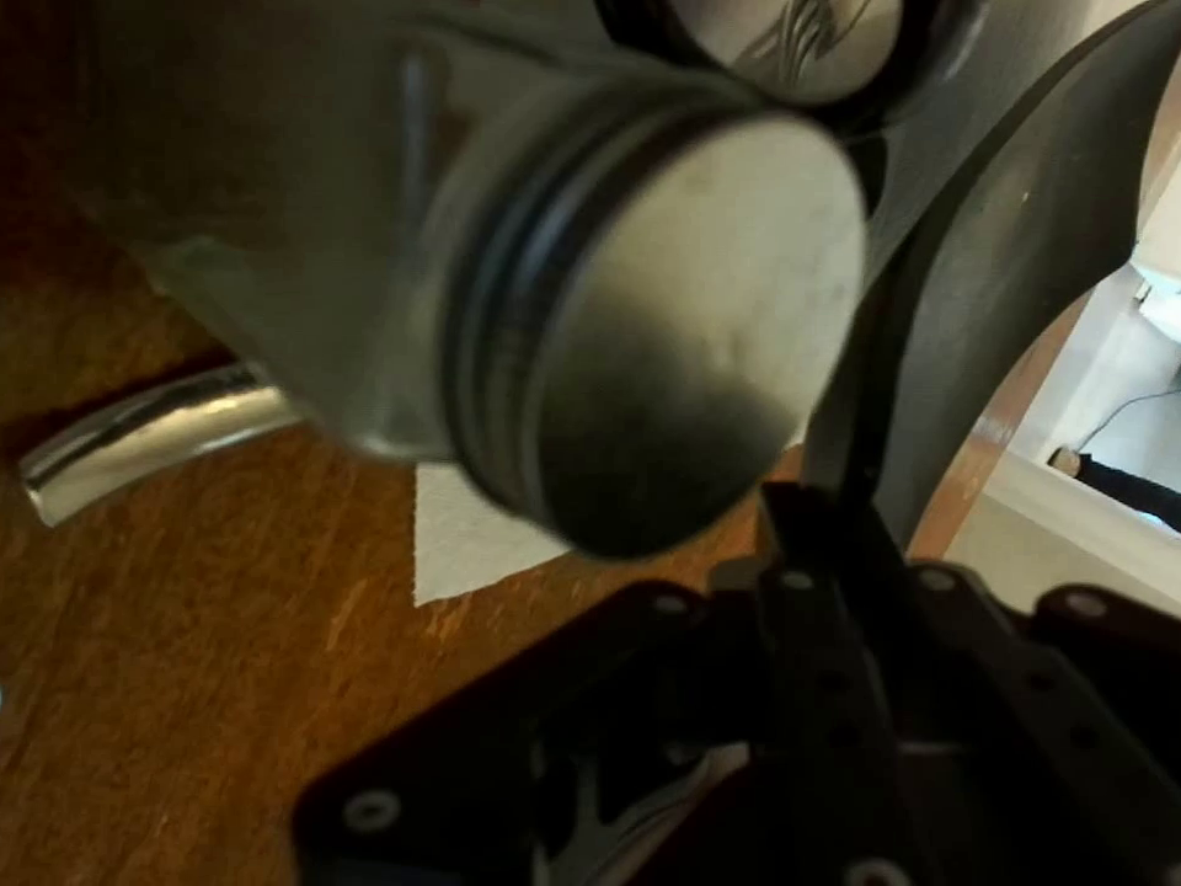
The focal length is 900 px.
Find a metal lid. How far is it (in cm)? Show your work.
Location: (656, 352)
Edge pixels: (568, 541), (757, 116)
Apparent size = √((757 - 568)² + (541 - 116)²) = 465 px
Actual size ≈ 3.9 cm
Distance from the camera = focal length · actual size / apparent size = 900 · 3.9 / 465 = 7.5 cm
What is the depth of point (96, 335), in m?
0.143
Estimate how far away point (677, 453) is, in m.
0.085
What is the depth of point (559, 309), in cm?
6.8
